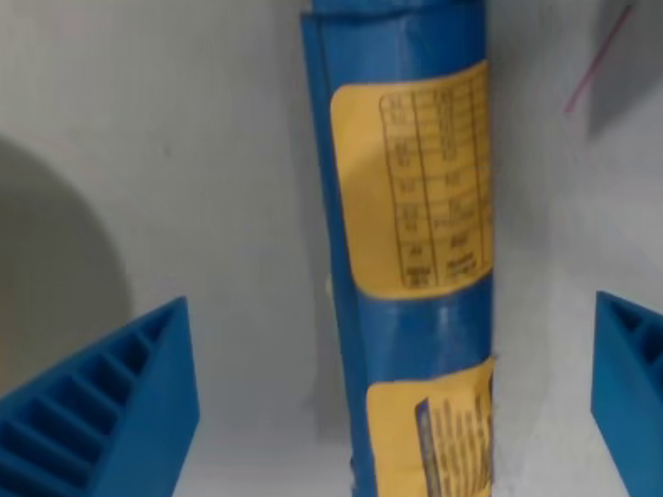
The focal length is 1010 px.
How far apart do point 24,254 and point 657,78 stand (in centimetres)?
16.0

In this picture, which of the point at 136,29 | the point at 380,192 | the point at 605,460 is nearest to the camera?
the point at 380,192

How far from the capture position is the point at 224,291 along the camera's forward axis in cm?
26.2

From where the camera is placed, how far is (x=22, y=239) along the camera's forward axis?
10.25 inches

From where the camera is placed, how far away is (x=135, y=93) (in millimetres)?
245

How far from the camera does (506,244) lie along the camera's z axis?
0.831 feet

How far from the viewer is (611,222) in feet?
0.819

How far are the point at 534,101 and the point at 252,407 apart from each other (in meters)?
0.110

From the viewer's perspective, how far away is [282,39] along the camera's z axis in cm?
23.8

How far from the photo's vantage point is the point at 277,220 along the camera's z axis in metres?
0.254

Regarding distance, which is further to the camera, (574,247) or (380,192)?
(574,247)

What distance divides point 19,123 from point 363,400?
105 mm

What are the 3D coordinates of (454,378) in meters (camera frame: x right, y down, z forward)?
(0.029, 0.031, 0.236)

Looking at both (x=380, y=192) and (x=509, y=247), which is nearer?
(x=380, y=192)

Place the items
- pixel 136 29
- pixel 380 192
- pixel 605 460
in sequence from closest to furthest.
pixel 380 192, pixel 136 29, pixel 605 460

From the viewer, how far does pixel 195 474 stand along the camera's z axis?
0.283 m

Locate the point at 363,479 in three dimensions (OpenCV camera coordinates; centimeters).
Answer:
(0.8, 5.8, 25.4)

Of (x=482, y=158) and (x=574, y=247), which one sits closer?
(x=482, y=158)

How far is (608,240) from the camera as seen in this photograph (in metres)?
0.252

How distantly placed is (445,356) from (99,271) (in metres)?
0.092

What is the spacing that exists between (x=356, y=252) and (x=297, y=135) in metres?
0.036

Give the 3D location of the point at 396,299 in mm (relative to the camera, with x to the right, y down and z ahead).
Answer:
(15, 11, 227)

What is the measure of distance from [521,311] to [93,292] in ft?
0.361
